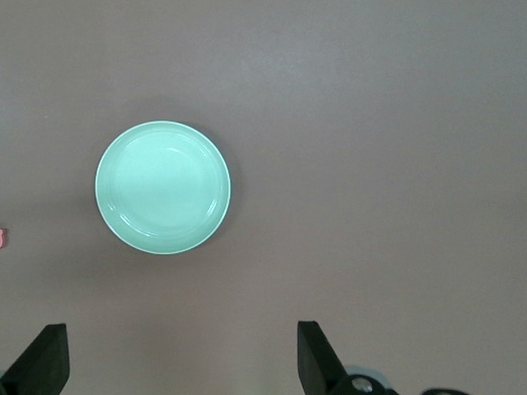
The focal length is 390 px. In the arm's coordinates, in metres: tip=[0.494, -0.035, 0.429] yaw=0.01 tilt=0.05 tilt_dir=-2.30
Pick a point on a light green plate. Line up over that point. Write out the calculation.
Light green plate: at (162, 185)
Where the gripper would land: (208, 183)
Offset right in the picture: about -0.069 m
Offset up in the picture: about -0.002 m
Picture right, in the arm's axes = (cos(yaw), sin(yaw)) = (cos(0.01), sin(0.01)) = (1.000, 0.010)
Picture up, in the arm's axes = (-sin(yaw), cos(yaw)) = (-0.010, 1.000)
Move = offset right * picture right + offset up * picture up = -0.069 * (1.000, 0.010) + (-0.002) * (-0.010, 1.000) = (-0.069, -0.003) m
Goal = tip + move = (0.494, -0.035) + (-0.069, -0.003) = (0.425, -0.038) m
Distance to move = sqrt((-0.069)^2 + (-0.003)^2) = 0.069 m
Already lined up (within 0.02 m)? 0.069 >= 0.02, so no
